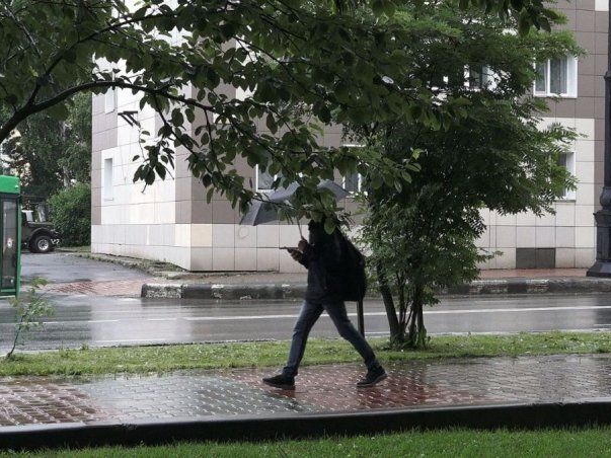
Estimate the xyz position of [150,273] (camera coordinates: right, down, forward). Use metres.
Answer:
(-4.23, 1.20, 25.75)

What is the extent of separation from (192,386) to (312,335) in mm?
5751

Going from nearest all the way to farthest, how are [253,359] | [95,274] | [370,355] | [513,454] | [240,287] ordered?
[513,454] < [370,355] < [253,359] < [240,287] < [95,274]

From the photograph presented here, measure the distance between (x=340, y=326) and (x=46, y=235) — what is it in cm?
3235

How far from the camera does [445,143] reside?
32.8ft

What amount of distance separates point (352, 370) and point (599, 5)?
2179cm

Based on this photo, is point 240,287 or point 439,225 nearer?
point 439,225

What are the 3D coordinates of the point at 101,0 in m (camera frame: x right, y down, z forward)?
(-1.10, -1.24, 5.12)

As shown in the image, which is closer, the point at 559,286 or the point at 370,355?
the point at 370,355

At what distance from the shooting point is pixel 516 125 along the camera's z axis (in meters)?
9.79

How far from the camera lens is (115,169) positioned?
31959 mm

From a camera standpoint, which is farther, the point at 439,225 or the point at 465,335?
the point at 465,335

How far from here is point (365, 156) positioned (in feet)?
17.3

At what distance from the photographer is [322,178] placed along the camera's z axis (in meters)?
5.08

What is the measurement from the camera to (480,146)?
31.9 ft

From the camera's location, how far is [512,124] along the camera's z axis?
31.9ft

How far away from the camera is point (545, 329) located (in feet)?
48.5

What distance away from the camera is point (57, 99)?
419 centimetres

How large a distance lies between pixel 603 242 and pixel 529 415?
19081mm

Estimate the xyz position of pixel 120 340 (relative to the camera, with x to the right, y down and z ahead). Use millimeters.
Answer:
(-2609, 1576, 13290)

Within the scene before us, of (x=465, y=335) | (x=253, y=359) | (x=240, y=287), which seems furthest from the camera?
(x=240, y=287)

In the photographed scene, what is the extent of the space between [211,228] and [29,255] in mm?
12127

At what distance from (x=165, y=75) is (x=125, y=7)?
0.57 meters
